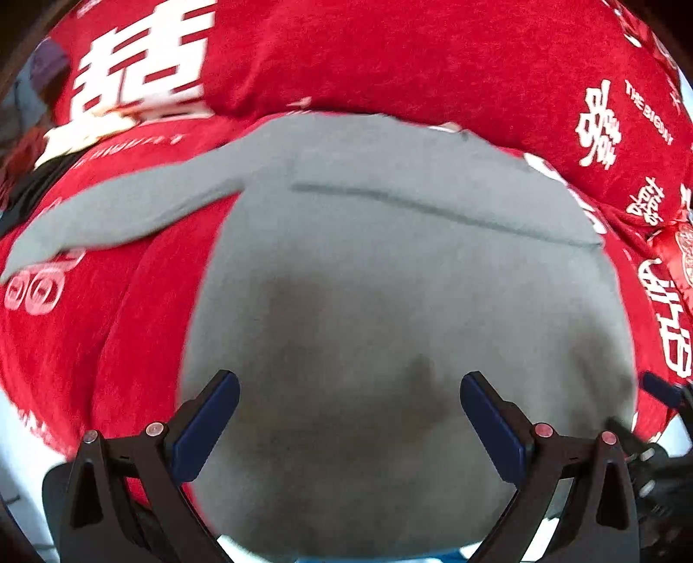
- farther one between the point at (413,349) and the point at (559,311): the point at (559,311)
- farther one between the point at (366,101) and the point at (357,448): the point at (366,101)
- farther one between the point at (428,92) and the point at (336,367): the point at (428,92)
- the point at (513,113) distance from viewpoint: 11.8in
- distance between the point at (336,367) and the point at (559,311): 7.9in
